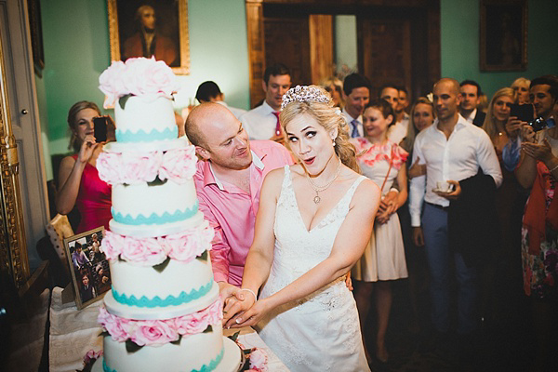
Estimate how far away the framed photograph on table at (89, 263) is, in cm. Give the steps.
Edges: (84, 232), (97, 301)
Real size ≈ 33.1 cm
Apparent size = sqrt((97 - 84)^2 + (301 - 232)^2) = 70 px
Focal length ≈ 530 px
Distance = focal length * real size / apparent size = 530 * 33.1 / 70 = 250.6 cm
